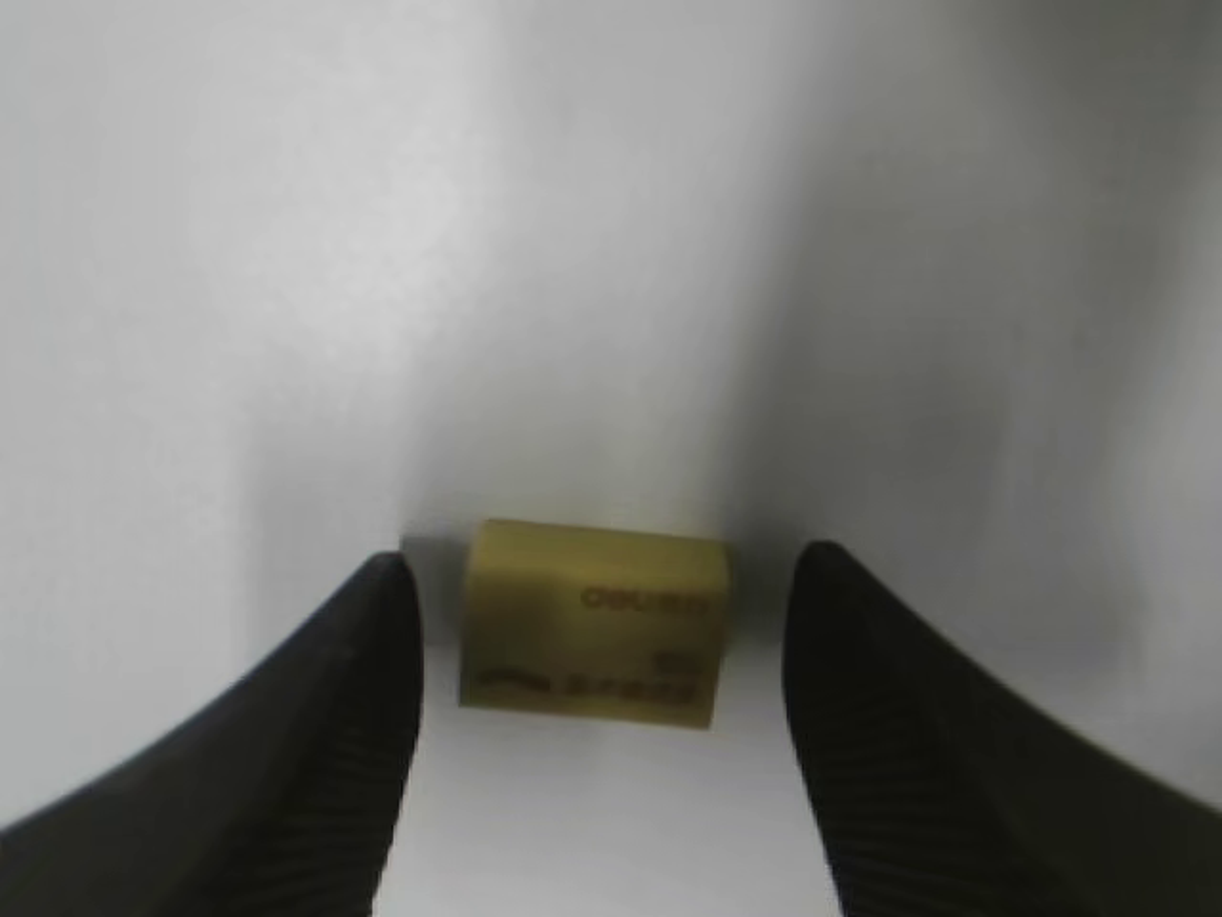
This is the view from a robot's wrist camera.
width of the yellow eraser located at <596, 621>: 2.2 cm.
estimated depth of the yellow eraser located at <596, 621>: 10.9 cm.
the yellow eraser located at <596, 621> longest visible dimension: 3.1 cm.
